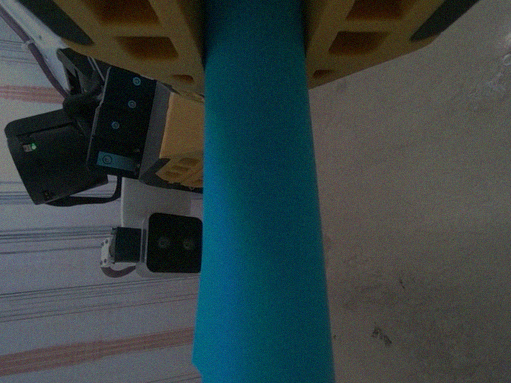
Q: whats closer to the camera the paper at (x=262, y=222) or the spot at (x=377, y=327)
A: paper at (x=262, y=222)
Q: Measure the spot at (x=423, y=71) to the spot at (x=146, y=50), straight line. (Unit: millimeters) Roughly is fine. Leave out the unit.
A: 296
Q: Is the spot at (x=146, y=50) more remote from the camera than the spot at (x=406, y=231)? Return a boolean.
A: false
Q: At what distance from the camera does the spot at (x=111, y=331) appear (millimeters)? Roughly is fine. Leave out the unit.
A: 594
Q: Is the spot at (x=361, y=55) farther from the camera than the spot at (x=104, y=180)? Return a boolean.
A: false
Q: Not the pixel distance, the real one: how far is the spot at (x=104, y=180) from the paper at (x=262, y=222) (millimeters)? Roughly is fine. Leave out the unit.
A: 250
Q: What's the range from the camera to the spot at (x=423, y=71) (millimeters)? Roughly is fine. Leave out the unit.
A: 290
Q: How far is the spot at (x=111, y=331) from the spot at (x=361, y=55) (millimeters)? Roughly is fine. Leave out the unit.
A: 676
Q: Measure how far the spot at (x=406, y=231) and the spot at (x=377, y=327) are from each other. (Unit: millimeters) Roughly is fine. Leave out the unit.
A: 123
